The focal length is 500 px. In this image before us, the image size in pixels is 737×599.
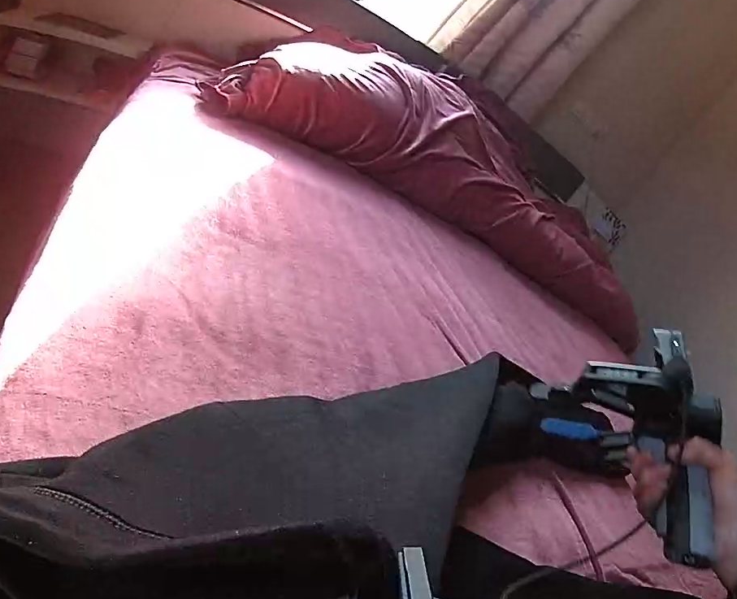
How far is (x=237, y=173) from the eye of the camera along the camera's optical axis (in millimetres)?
716

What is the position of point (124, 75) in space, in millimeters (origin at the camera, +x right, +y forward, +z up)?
(-721, 1297, 731)

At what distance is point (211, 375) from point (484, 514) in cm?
25.8

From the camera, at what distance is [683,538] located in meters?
0.267

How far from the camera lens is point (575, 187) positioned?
2.252 metres

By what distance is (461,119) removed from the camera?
1292 mm

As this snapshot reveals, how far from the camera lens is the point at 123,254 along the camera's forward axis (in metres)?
0.419

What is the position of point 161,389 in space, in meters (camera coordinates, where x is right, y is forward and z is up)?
(-0.142, 0.318, -0.056)

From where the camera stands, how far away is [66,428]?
255 millimetres

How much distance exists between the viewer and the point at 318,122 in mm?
1027

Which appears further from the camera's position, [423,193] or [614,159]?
[614,159]

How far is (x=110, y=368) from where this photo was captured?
0.309m

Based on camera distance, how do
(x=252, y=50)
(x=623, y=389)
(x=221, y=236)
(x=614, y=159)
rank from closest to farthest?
(x=623, y=389) → (x=221, y=236) → (x=252, y=50) → (x=614, y=159)

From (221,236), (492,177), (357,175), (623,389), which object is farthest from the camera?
(492,177)

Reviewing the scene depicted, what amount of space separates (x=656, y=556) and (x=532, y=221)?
0.968 m

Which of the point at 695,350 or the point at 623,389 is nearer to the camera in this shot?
the point at 623,389

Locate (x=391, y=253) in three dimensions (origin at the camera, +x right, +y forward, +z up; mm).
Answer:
(36, 805, 75)

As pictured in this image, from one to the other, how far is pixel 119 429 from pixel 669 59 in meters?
2.787

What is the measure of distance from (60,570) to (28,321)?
0.255m

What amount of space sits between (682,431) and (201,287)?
1.379 ft

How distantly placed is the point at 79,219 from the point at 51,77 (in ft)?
3.957

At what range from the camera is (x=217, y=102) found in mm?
968

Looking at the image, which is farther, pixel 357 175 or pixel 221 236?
pixel 357 175
